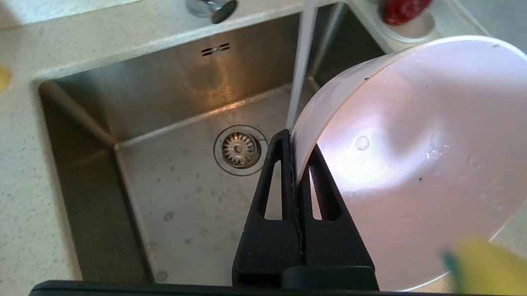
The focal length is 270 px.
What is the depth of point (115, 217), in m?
0.413
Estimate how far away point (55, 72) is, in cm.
34.8
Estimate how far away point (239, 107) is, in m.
0.599
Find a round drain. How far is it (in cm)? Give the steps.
Position in the image: (240, 144)
Opposite edges: (233, 174), (246, 125)
Size in pixels = sqrt((246 - 233)**2 + (174 - 125)**2) = 51 px
Actual size ~ 11.3 cm
Depth = focal length * actual size / size in pixels = 270 * 11.3 / 51 = 59.8 cm
